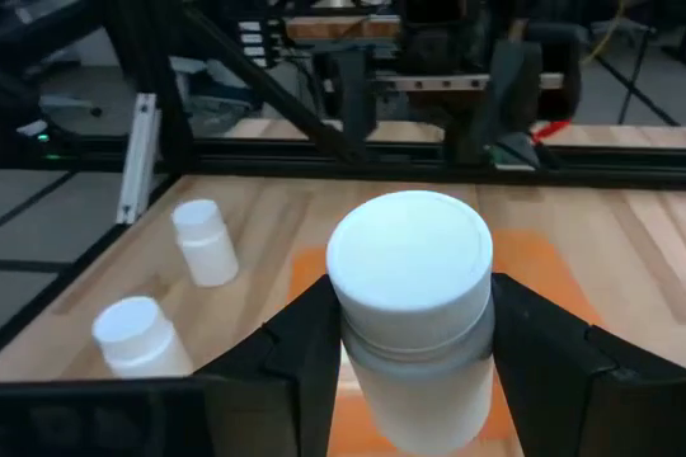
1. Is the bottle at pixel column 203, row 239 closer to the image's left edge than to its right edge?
Yes.
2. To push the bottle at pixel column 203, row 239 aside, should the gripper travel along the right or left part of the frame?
Left.
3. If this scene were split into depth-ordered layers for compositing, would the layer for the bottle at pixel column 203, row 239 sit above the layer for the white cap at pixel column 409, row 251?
No.
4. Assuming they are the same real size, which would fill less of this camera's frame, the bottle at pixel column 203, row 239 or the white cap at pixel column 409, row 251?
The bottle.
